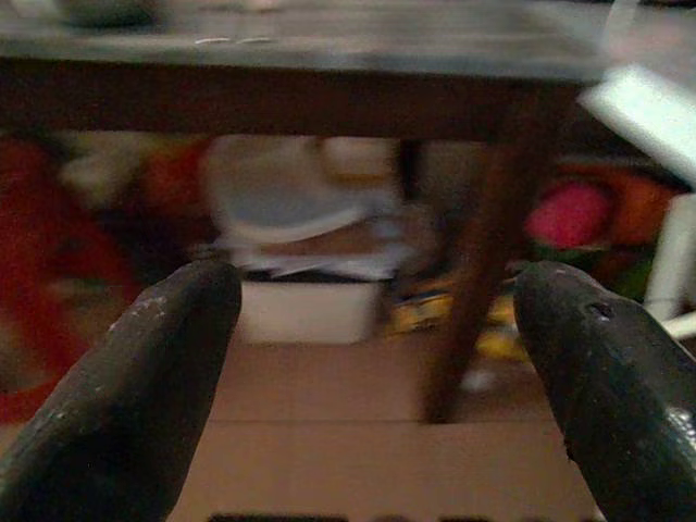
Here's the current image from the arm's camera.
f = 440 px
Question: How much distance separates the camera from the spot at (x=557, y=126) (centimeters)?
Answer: 47.1

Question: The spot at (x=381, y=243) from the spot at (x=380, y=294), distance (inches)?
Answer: 4.8

